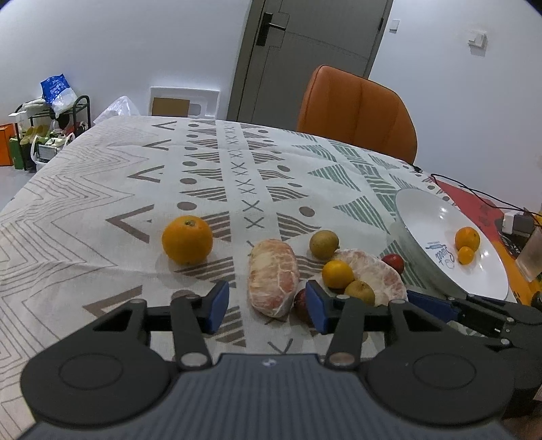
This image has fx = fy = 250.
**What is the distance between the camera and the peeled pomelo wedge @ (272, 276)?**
7.1 inches.

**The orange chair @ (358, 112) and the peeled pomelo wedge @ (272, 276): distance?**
29.4 inches.

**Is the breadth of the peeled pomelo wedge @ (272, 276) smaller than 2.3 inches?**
Yes.

